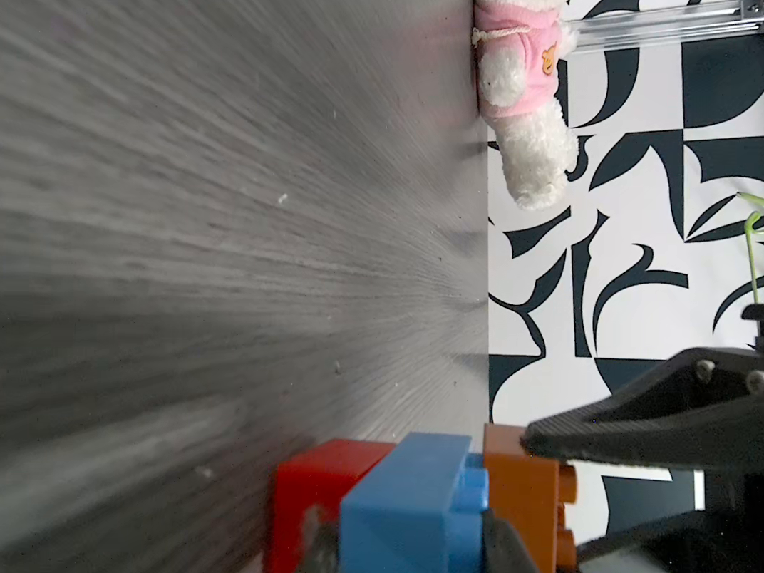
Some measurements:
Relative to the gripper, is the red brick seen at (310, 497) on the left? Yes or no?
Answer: Yes.
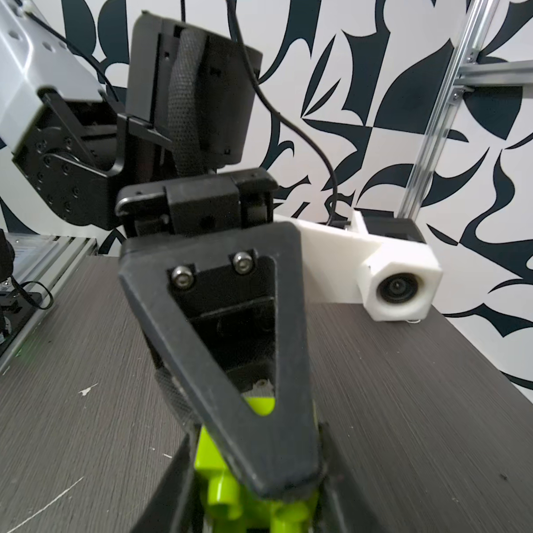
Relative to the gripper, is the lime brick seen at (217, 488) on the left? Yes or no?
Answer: Yes.
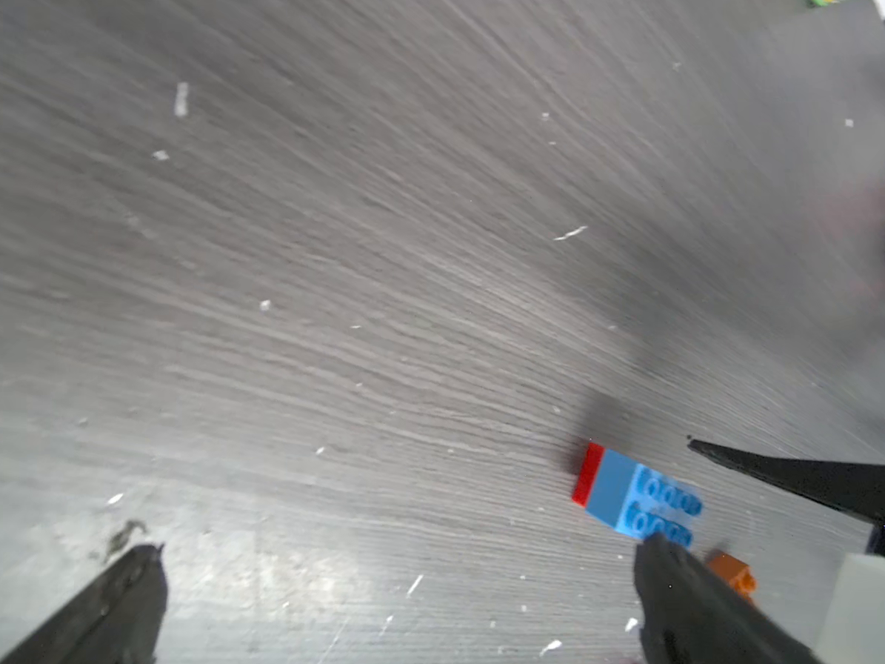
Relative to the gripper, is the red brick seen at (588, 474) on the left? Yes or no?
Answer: No.
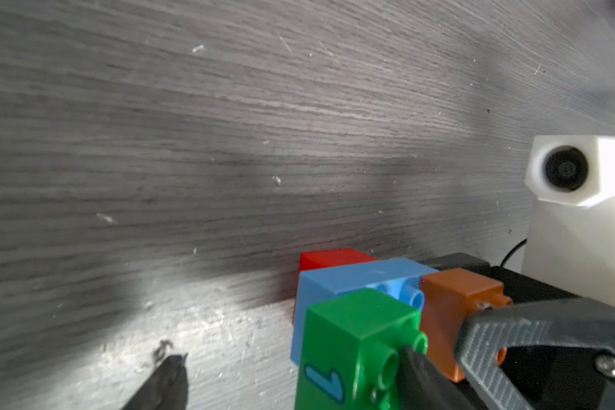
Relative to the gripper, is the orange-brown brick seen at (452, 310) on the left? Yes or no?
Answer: No.
